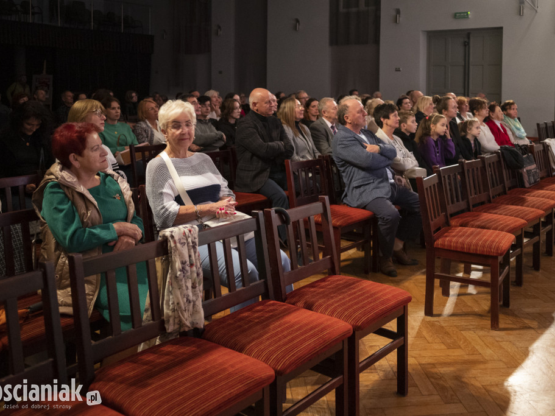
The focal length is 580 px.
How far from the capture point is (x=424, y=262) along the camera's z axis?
4575mm

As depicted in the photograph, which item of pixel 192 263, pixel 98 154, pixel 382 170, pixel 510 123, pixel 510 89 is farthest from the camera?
pixel 510 89

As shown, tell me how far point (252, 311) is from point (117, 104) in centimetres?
368

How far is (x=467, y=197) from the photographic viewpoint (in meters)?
4.06

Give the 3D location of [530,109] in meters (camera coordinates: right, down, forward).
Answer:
(4.69, -1.83, 10.77)

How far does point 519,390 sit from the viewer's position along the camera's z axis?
102 inches

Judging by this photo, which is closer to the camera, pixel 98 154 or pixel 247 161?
pixel 98 154

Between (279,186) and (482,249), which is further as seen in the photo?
(279,186)

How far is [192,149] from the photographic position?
5629 millimetres

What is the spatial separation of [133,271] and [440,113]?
4.85 meters

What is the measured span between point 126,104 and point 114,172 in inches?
396

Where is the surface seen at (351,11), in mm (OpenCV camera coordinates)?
(1560, -4129, 12243)

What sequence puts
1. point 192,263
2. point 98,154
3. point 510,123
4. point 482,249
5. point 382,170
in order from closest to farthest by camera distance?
point 192,263
point 98,154
point 482,249
point 382,170
point 510,123

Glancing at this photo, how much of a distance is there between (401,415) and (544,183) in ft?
12.4

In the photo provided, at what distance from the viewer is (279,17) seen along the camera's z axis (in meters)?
13.0

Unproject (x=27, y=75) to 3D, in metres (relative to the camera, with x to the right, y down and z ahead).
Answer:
(-5.49, -2.90, 12.86)

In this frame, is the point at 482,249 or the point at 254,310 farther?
the point at 482,249

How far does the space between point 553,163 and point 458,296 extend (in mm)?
2816

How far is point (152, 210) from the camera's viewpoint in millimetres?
2940

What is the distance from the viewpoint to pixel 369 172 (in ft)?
14.2

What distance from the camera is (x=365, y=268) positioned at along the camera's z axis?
14.0 feet

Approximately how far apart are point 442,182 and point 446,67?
8.55m

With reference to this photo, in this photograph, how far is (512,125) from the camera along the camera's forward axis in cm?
740
